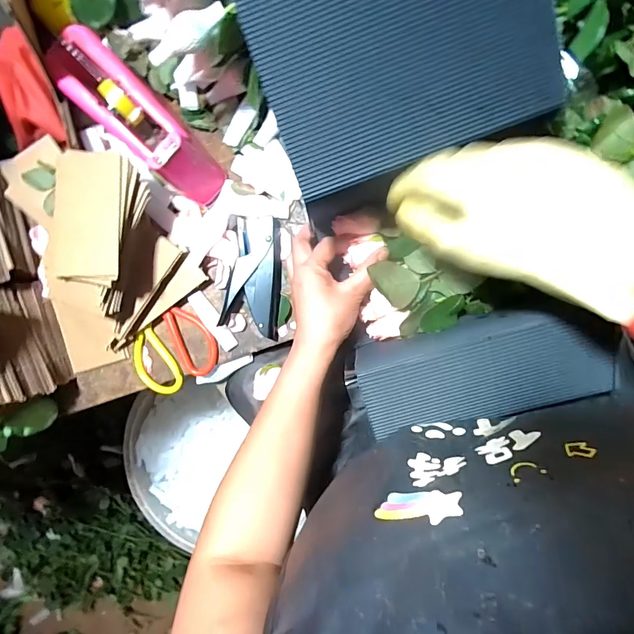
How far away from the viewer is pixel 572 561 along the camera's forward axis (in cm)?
14.9

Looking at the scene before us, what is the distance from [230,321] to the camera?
0.509m

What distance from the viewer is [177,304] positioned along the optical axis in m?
0.514

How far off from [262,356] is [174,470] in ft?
2.138

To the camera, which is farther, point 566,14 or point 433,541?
point 566,14

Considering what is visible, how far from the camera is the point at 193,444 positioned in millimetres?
1014

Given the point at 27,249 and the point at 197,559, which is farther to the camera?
the point at 27,249

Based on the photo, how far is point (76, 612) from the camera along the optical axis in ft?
5.033

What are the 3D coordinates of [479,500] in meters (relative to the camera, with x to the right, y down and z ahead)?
(0.085, 0.095, 0.199)

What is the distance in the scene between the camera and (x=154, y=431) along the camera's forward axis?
1016mm

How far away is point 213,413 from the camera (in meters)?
1.011

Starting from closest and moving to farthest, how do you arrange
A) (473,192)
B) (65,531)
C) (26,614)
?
(473,192) < (65,531) < (26,614)

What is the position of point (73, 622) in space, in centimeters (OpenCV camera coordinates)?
(-97.4, 122.4, 152.8)

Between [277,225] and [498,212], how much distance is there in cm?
29.3

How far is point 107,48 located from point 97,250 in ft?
0.766

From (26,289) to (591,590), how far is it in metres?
0.611

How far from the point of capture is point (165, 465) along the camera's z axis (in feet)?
3.258

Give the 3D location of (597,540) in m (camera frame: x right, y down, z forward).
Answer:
(0.111, 0.088, 0.151)

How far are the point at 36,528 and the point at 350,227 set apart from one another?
1.758m

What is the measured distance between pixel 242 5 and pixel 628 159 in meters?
0.366

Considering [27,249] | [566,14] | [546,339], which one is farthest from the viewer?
[27,249]

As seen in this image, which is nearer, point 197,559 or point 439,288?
point 197,559

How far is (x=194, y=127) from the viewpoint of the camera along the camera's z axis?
19.58 inches
